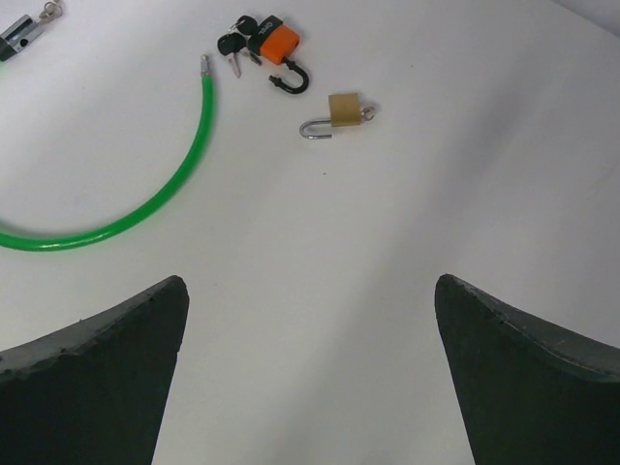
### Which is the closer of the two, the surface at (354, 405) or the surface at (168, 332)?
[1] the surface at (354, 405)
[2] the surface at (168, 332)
[2]

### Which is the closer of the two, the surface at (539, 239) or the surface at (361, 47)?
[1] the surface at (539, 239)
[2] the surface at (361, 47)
[1]

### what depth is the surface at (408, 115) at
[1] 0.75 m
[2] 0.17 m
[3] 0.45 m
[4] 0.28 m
[3]

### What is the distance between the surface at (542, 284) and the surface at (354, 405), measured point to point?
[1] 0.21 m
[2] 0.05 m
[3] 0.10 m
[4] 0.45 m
[1]

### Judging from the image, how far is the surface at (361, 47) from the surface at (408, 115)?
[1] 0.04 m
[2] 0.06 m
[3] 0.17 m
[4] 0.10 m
[4]

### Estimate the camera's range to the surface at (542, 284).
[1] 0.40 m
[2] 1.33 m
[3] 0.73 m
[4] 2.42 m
[1]

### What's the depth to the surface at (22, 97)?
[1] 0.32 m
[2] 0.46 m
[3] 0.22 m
[2]

